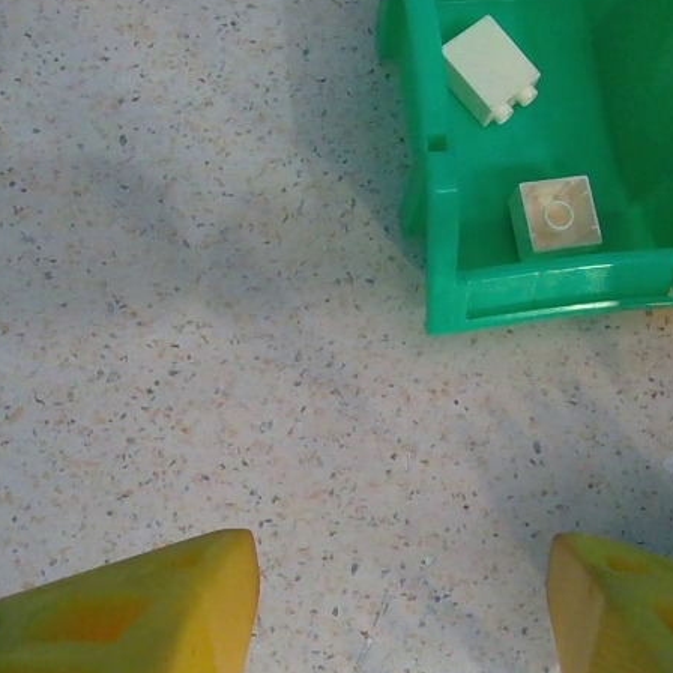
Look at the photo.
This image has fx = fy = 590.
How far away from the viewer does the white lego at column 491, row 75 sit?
0.269 m

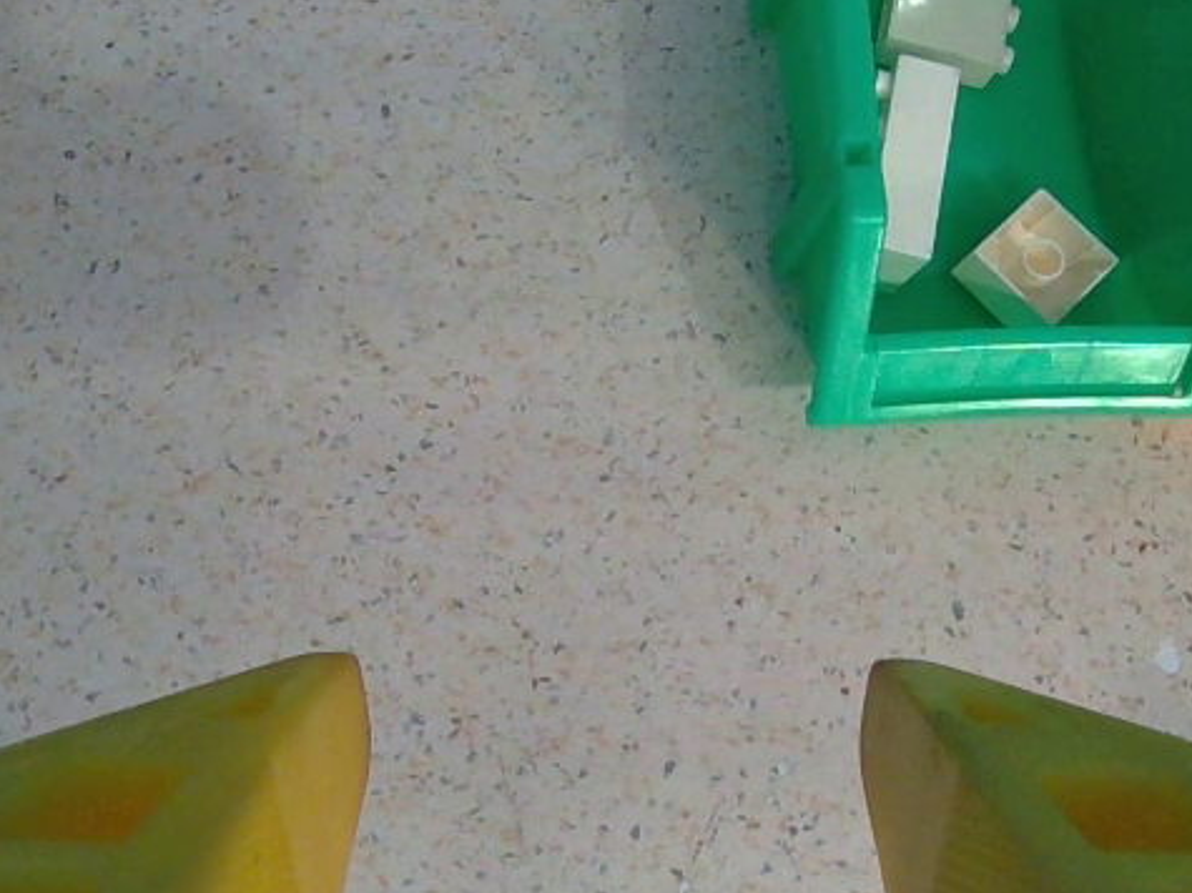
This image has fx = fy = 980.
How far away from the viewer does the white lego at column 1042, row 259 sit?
0.289 m

